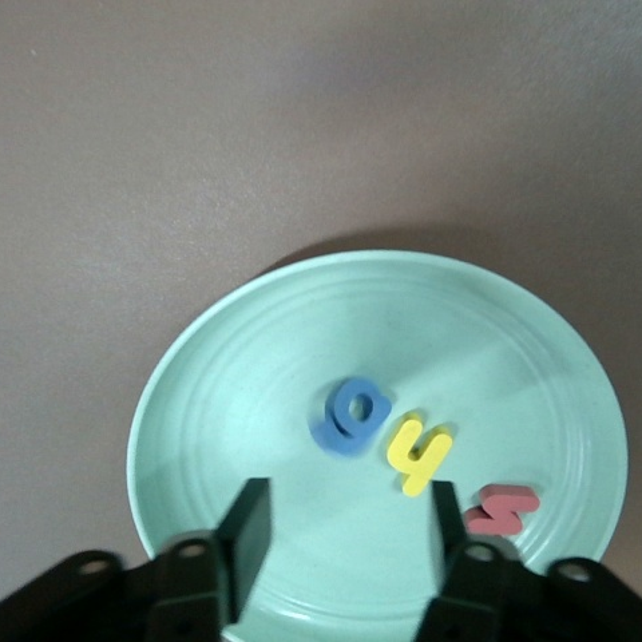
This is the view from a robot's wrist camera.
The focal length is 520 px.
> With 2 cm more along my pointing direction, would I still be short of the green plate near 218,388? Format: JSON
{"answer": true}
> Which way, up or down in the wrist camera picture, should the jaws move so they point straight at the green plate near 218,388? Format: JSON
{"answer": "up"}
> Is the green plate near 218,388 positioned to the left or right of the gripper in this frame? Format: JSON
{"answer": "left"}
